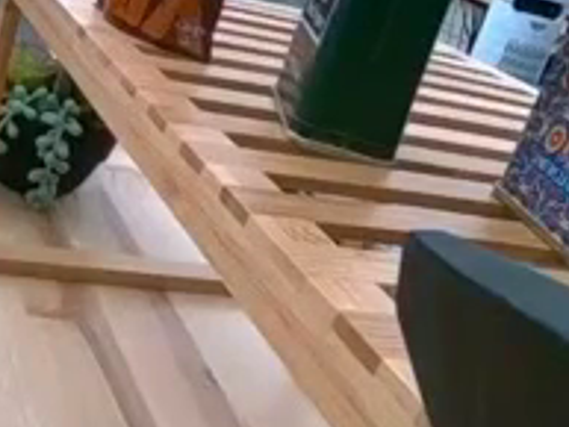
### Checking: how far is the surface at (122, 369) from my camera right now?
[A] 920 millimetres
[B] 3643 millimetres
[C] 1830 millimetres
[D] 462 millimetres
[D] 462 millimetres

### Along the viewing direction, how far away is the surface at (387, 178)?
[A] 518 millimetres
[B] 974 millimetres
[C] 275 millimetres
[C] 275 millimetres

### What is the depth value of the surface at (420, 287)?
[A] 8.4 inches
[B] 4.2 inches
[B] 4.2 inches

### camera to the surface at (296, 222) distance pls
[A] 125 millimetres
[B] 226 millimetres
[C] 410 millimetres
[B] 226 millimetres

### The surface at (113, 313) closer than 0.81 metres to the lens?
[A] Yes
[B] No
[A] Yes

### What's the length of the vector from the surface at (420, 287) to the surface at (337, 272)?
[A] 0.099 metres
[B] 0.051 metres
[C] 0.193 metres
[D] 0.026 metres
[A] 0.099 metres

